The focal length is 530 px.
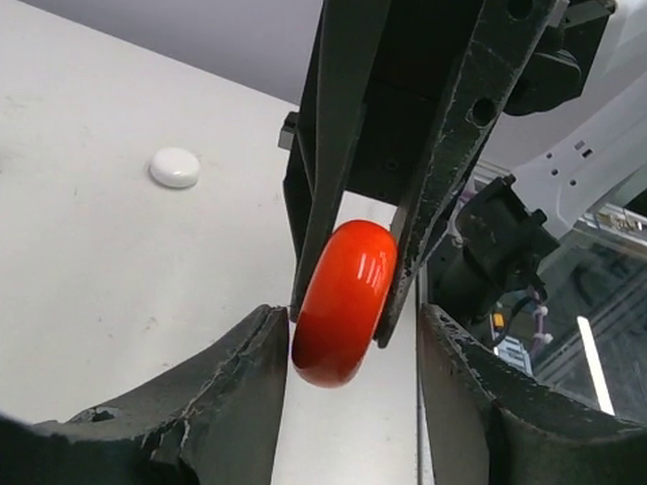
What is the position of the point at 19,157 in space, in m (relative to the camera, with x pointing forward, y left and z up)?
(0.503, 0.281, 0.079)

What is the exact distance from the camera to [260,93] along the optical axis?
28.21 inches

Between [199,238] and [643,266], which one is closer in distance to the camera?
[199,238]

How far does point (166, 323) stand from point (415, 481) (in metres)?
0.236

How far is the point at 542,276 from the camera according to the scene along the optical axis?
654 mm

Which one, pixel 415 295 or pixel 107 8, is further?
pixel 107 8

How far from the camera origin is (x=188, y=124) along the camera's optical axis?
2.030ft

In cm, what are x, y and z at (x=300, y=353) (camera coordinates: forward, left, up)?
(13.9, 0.6, -2.9)

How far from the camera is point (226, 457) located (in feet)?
0.271

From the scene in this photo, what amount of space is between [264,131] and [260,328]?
0.564 meters

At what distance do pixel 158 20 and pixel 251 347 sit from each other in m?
0.712

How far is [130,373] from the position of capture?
1.302 feet

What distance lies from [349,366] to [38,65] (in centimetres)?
61.3

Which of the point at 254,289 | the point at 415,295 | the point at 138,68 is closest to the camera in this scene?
the point at 254,289

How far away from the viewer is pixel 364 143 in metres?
0.210

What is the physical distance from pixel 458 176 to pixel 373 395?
322 mm

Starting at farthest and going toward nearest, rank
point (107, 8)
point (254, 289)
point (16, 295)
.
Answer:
point (107, 8)
point (254, 289)
point (16, 295)

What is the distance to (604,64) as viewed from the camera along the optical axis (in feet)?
0.989

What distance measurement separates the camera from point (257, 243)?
20.80 inches

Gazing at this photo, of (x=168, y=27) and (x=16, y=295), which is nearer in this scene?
(x=16, y=295)

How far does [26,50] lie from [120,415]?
0.667 metres

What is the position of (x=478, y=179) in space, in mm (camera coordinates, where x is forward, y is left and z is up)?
(759, -226, 92)

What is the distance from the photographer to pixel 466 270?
20.13 inches
